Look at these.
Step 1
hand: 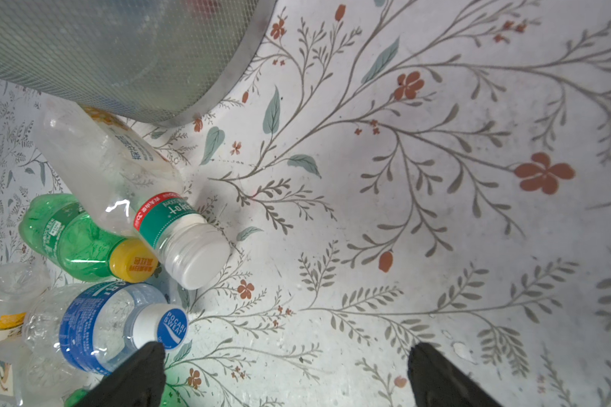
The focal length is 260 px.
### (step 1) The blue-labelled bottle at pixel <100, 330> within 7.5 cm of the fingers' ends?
no

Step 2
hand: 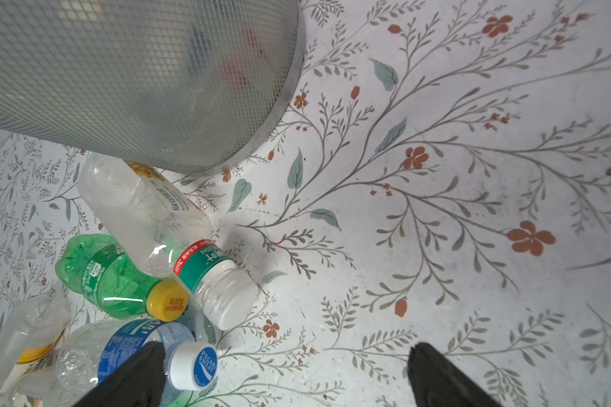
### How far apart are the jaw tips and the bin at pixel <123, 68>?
15.5 cm

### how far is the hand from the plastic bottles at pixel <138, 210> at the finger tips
17.7 cm

